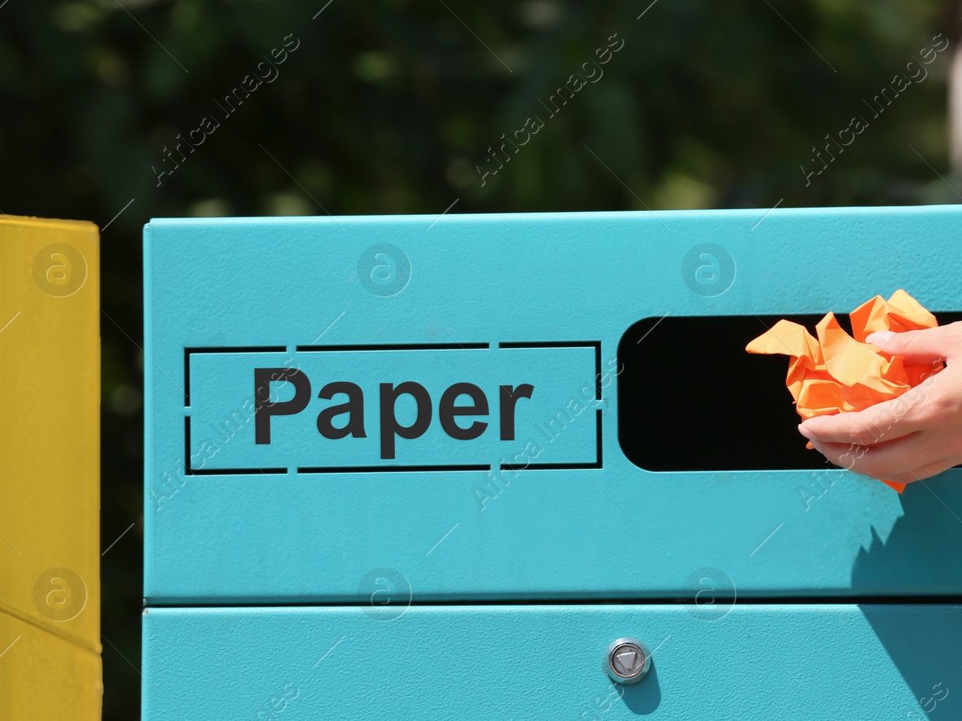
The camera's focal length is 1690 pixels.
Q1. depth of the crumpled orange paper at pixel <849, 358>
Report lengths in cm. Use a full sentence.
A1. Looking through the camera, the crumpled orange paper at pixel <849, 358> is about 83.3 cm away.

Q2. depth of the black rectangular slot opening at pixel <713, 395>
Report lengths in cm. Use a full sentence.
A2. Looking through the camera, the black rectangular slot opening at pixel <713, 395> is about 101.4 cm away.

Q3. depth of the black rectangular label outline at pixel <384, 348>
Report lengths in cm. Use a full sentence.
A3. Looking through the camera, the black rectangular label outline at pixel <384, 348> is about 88.4 cm away.

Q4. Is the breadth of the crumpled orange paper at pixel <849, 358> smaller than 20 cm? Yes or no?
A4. yes

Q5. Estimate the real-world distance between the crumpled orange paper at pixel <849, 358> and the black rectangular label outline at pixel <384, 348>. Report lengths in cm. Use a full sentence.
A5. The direct distance between the crumpled orange paper at pixel <849, 358> and the black rectangular label outline at pixel <384, 348> works out to 24.0 cm.

